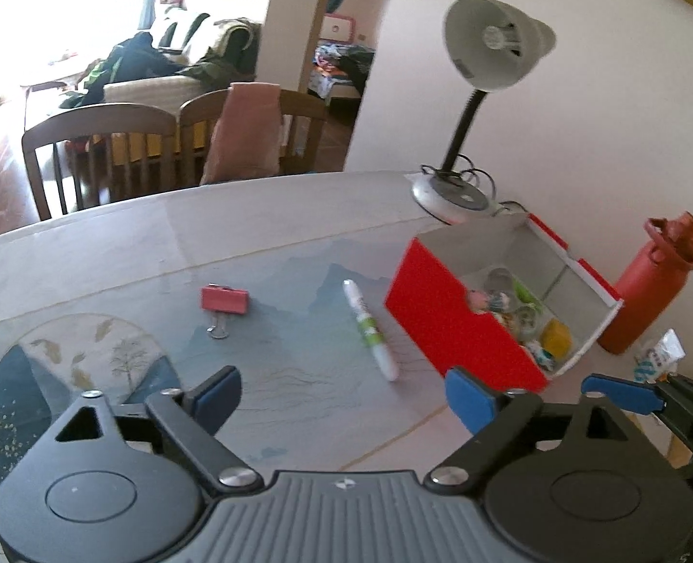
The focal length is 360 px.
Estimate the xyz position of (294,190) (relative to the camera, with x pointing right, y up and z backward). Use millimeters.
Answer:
(-86, 150, -578)

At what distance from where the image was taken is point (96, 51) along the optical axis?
239.6 centimetres

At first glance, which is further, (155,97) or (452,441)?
(155,97)

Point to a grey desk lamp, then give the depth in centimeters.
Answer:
[493,45], 37.8 centimeters

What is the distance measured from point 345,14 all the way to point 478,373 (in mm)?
5399

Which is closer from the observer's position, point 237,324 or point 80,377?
point 80,377

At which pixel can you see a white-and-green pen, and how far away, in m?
(370,334), 0.380 m

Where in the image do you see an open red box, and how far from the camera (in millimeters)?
(449, 320), 349 millimeters

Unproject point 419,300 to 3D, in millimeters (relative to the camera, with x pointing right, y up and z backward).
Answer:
(78, -21, -382)

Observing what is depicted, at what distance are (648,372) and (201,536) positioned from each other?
589 mm

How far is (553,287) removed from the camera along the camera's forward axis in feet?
1.628

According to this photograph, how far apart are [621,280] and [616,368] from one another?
5.61 inches

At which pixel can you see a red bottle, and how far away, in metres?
(647,291), 0.390 metres

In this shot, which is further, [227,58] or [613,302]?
[227,58]

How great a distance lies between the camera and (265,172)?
3.397 feet

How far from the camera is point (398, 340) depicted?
0.402 meters

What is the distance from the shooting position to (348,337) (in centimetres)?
39.0

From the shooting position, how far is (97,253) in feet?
1.253

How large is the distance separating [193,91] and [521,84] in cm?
145.9

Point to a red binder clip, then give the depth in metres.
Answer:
[225, 299], 0.362 metres

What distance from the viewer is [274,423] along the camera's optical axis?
0.299 m

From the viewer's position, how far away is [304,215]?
1.753 feet
